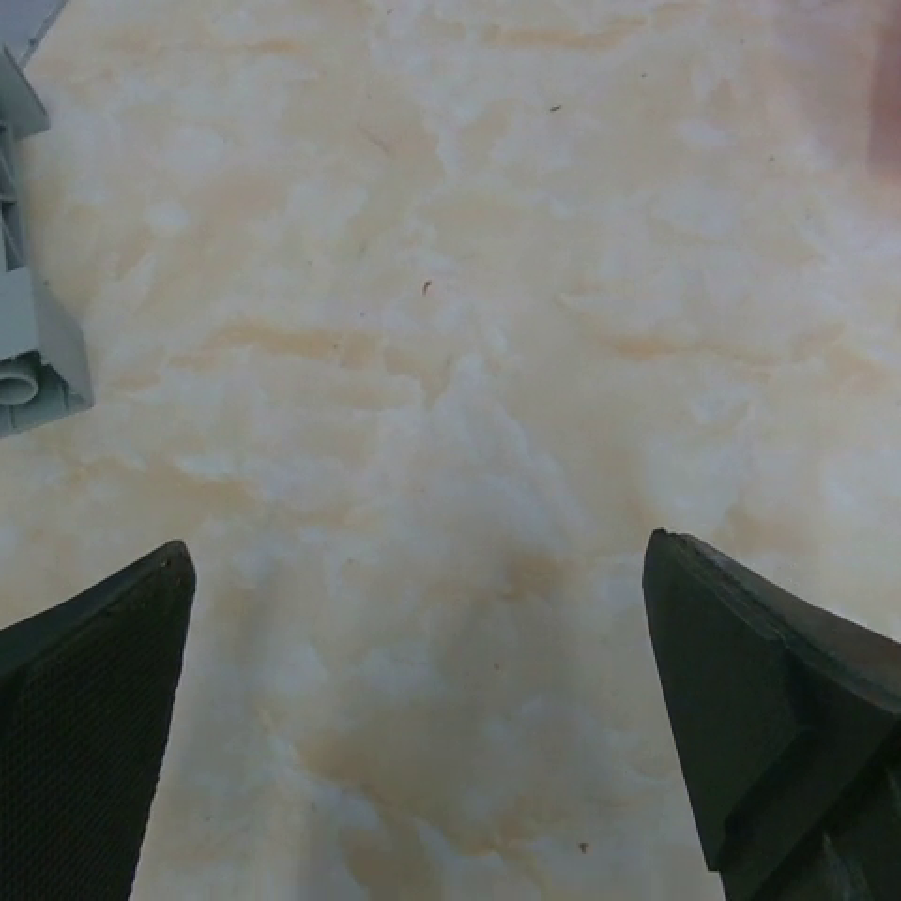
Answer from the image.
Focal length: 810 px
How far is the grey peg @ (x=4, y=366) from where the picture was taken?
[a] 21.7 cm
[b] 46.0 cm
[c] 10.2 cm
[a]

